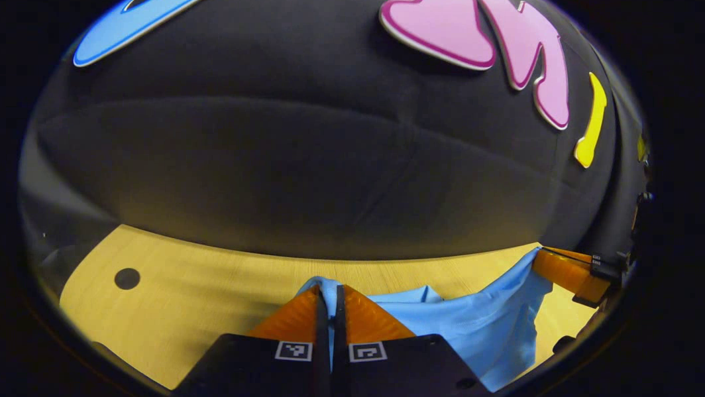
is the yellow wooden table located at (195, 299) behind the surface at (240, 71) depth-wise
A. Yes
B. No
A. Yes
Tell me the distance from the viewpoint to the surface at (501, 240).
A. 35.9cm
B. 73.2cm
A. 35.9cm
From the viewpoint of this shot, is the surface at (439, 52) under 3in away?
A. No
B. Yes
A. No
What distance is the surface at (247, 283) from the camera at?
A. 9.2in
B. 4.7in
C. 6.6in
A. 9.2in
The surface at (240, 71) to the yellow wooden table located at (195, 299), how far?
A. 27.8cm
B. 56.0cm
A. 27.8cm
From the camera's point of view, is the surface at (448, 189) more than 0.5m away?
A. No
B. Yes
A. No
